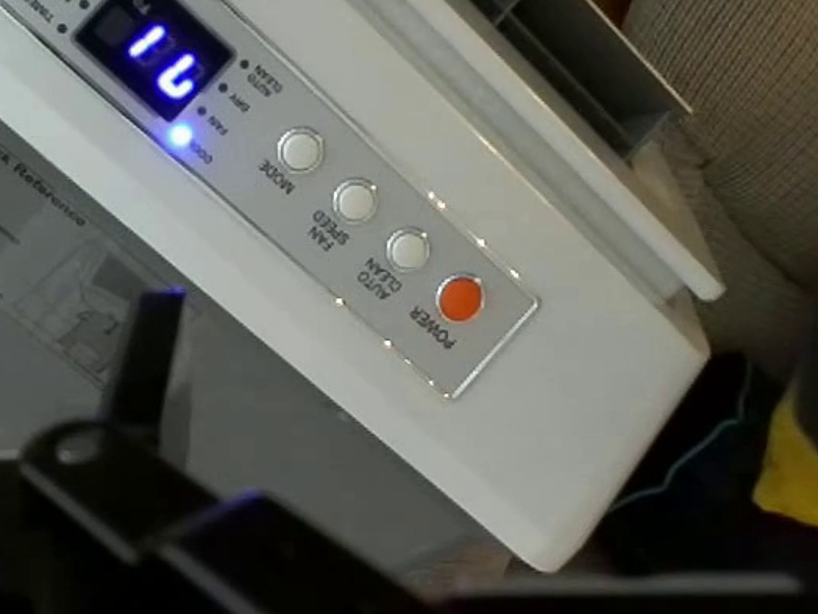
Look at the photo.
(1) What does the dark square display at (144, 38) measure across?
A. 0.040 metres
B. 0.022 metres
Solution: A. 0.040 metres
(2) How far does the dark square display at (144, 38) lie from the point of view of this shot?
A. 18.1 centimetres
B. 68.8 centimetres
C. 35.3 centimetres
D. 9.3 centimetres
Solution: C. 35.3 centimetres
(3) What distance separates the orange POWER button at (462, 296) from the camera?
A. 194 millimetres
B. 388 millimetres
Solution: B. 388 millimetres
